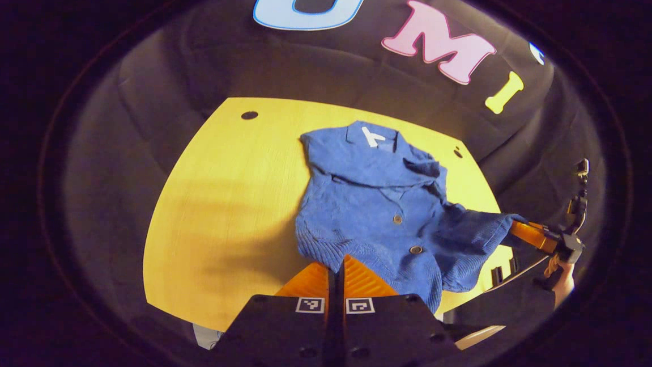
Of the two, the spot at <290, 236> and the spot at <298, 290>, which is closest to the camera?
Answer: The spot at <298, 290>
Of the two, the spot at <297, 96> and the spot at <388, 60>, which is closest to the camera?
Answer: The spot at <388, 60>
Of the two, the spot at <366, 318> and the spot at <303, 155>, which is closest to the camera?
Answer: The spot at <366, 318>
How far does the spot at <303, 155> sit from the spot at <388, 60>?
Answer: Approx. 39.8 cm
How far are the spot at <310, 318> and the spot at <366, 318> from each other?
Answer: Approx. 2.7 cm
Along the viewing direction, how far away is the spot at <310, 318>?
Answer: Approx. 6.3 cm
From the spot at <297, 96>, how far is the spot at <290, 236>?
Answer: Approx. 49.0 cm
